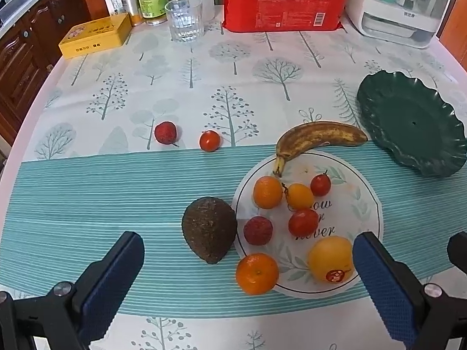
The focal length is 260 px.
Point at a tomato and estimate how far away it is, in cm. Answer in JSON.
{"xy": [302, 223], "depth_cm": 28.9}
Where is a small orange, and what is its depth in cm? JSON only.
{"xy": [258, 273], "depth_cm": 25.0}
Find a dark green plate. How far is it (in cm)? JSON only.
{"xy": [406, 117], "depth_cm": 40.6}
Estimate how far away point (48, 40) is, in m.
1.226
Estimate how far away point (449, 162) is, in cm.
34.2
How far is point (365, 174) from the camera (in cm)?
35.3
